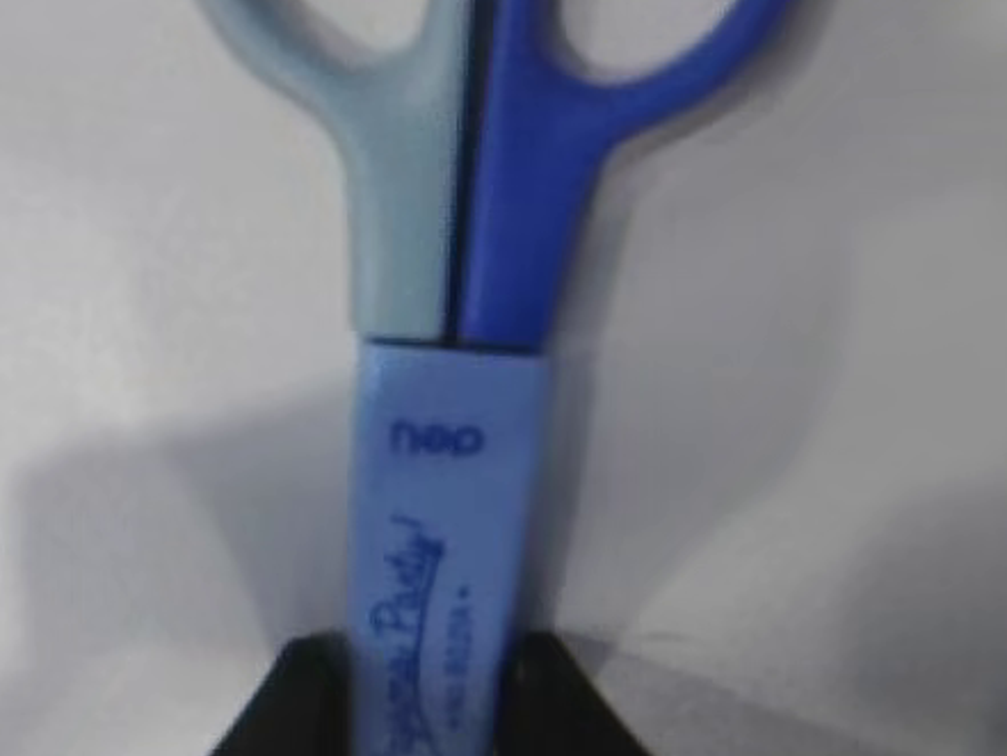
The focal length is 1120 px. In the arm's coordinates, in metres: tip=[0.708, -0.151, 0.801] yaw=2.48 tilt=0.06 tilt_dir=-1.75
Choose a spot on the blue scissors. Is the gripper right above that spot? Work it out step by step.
Blue scissors: at (455, 501)
Going straight down, the gripper lands at: (414, 670)
Gap right in the image ≈ 0.004 m
Gap up in the image ≈ 0.024 m
Image right, in the arm's axes = (cos(yaw), sin(yaw)) = (cos(2.48), sin(2.48)) = (-0.789, 0.614)
Image up, in the arm's axes = (-sin(yaw), cos(yaw)) = (-0.614, -0.789)
Move = gap right * image right + gap up * image up = 0.004 * (-0.789, 0.614) + 0.024 * (-0.614, -0.789) = (-0.018, -0.016) m
Goal = tip + move = (0.708, -0.151) + (-0.018, -0.016) = (0.690, -0.167) m
Length of the move = sqrt((-0.018)^2 + (-0.016)^2) = 0.024 m
Lined up (within 0.02 m)? 0.024 >= 0.02, so no
